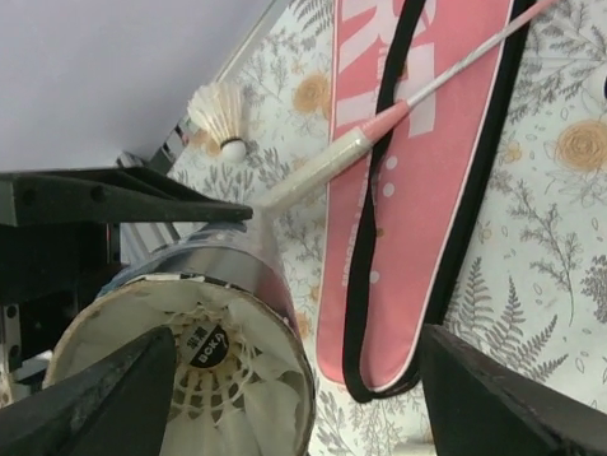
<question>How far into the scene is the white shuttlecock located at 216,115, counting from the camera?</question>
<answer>Around 23.6 inches.</answer>
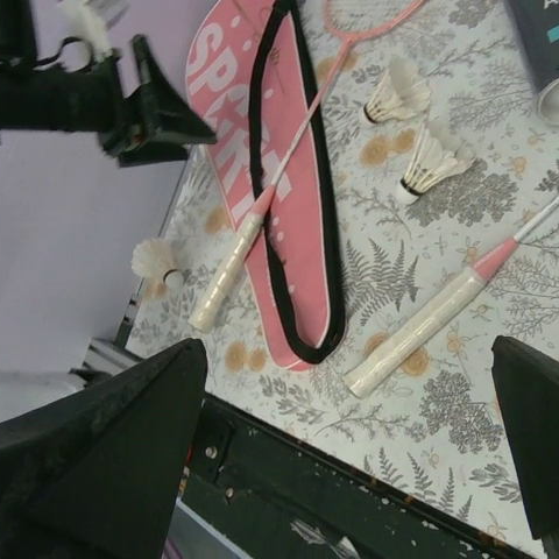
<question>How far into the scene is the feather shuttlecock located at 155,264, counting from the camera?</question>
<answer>Around 29.1 inches.</answer>
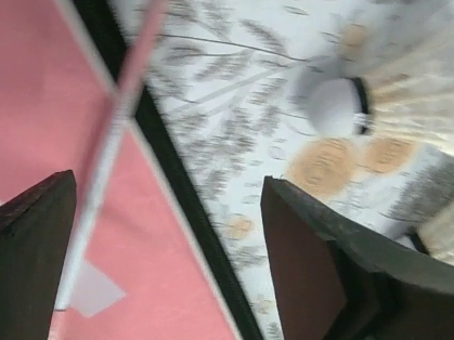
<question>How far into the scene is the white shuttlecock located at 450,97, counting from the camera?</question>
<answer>Around 7.3 inches.</answer>
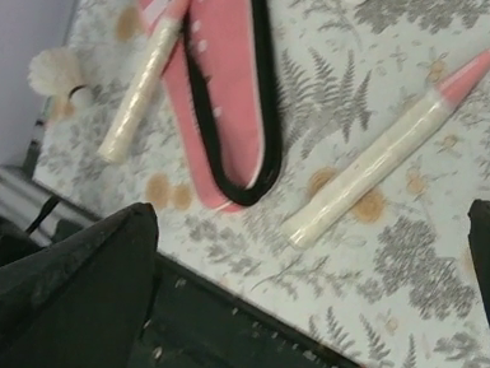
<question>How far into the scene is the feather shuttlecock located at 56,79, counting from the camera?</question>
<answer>Around 26.3 inches.</answer>
